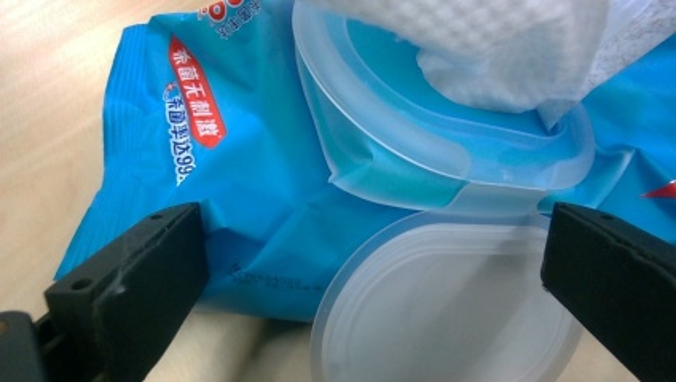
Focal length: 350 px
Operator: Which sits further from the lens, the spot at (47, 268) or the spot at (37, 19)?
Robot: the spot at (37, 19)
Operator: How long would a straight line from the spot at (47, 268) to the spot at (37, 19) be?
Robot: 14.4 centimeters
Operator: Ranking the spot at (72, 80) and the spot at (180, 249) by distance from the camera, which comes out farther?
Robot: the spot at (72, 80)
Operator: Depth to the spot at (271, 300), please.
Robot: 9.5 centimeters
